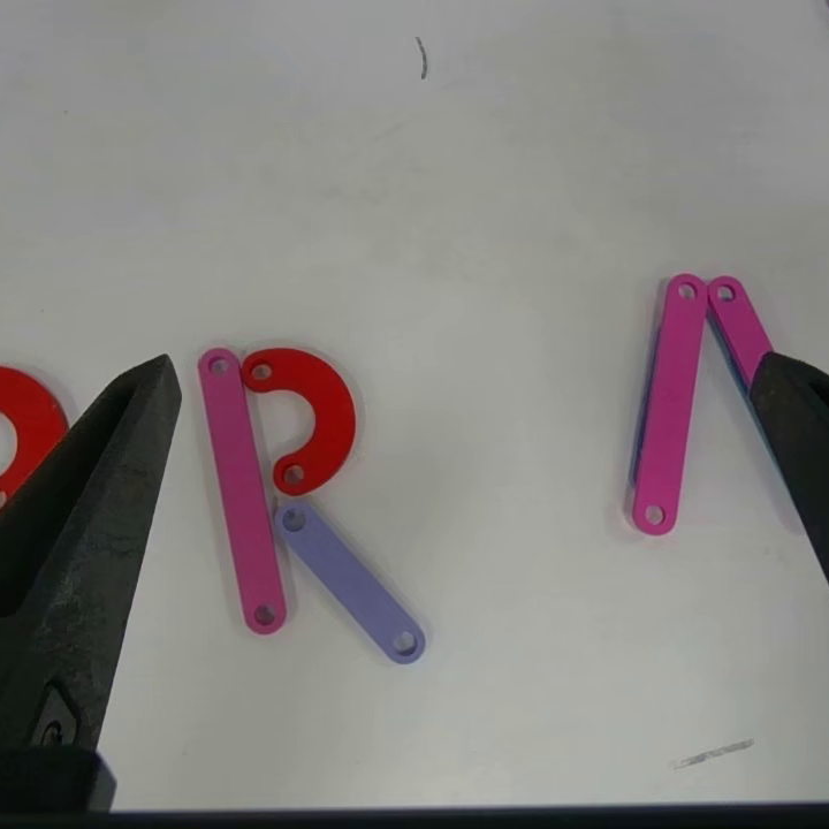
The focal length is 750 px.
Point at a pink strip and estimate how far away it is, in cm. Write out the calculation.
Pixel: (223, 395)
Edge pixels: (217, 349), (268, 633)
Size in pixels = √((268 − 217)² + (633 − 349)²) = 289 px
True size ≈ 13.0 cm
Distance = focal length × true size ÷ size in pixels = 750 × 13.0 ÷ 289 = 33.7 cm
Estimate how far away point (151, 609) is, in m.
0.318
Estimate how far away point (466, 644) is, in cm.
32.5
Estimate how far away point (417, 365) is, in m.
0.360
